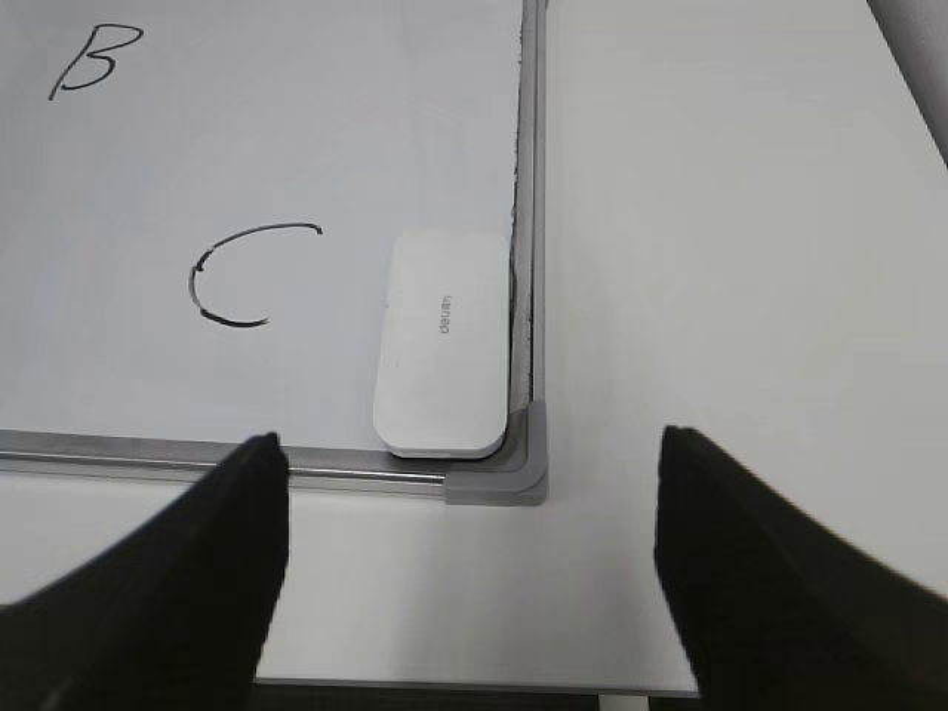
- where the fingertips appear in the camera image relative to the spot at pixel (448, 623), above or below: above
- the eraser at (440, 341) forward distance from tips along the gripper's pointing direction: 225 mm
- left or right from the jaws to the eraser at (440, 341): left
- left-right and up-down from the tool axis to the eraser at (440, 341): left by 11 mm and down by 81 mm
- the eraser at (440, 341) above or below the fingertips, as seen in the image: above
